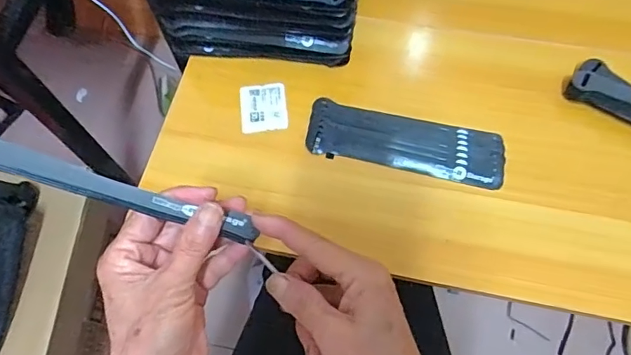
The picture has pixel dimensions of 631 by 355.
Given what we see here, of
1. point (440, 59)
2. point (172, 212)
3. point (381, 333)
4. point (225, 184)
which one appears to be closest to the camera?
point (381, 333)

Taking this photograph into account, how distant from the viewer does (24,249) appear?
60.4cm

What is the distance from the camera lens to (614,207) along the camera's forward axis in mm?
448

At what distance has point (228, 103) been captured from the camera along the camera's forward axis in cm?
51.2

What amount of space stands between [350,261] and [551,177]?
290 millimetres

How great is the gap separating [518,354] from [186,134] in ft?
2.379

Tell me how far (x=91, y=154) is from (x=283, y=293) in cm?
62.0

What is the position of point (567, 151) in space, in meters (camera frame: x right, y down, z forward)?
(0.255, -0.027, 0.474)

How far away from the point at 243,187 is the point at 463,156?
0.225 metres

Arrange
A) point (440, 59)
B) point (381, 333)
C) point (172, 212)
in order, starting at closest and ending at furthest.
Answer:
point (381, 333) < point (172, 212) < point (440, 59)

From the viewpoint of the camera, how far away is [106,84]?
113.6 centimetres

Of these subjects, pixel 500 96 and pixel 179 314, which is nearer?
pixel 179 314

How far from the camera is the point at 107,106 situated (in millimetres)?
1157

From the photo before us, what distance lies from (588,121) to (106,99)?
1.044 metres

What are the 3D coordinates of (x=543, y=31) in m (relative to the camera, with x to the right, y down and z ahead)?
(0.299, -0.192, 0.615)

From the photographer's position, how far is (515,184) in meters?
0.464

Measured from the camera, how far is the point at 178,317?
0.255 m

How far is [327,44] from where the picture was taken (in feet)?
1.657

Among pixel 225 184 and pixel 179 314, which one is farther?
pixel 225 184

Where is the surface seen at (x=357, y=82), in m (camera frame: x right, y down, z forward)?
(0.046, -0.105, 0.518)

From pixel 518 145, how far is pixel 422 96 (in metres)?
0.111

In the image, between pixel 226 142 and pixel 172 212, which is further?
pixel 226 142

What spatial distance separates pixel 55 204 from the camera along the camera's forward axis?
62.9cm
